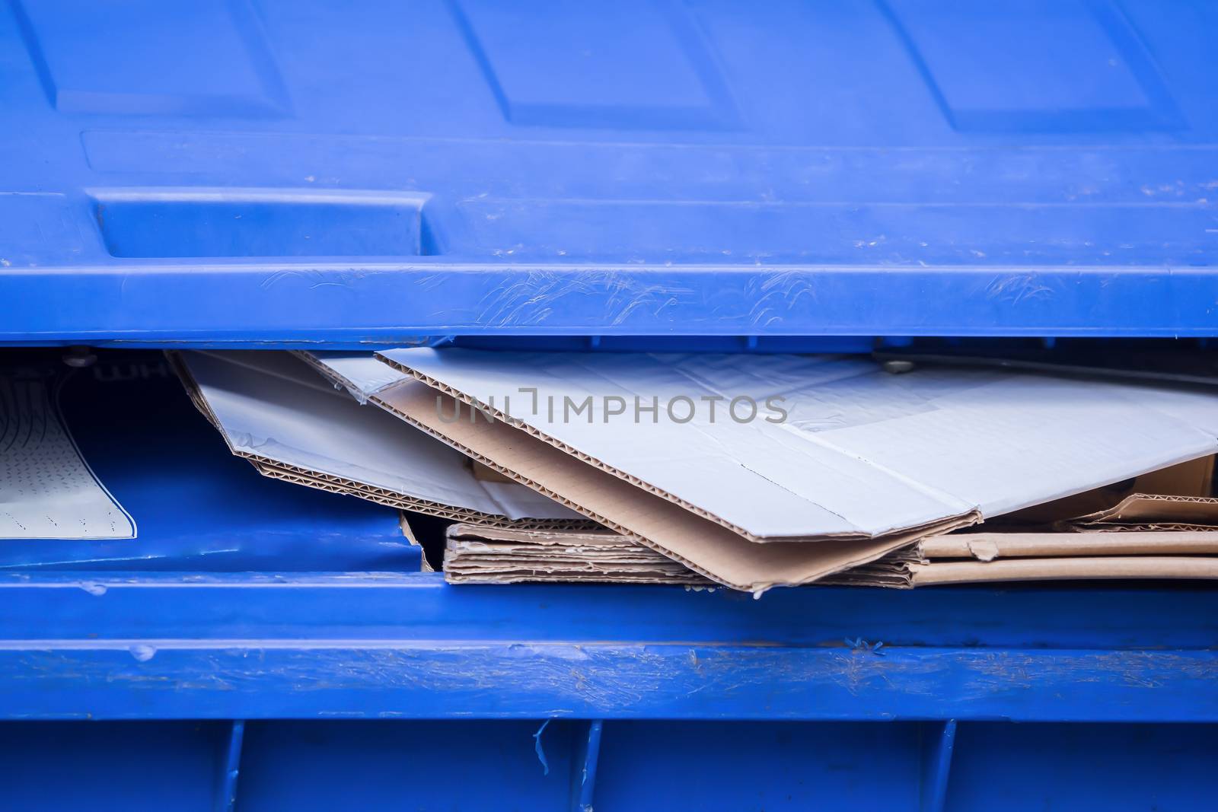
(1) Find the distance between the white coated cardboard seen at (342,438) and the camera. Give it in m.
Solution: ~0.884 m
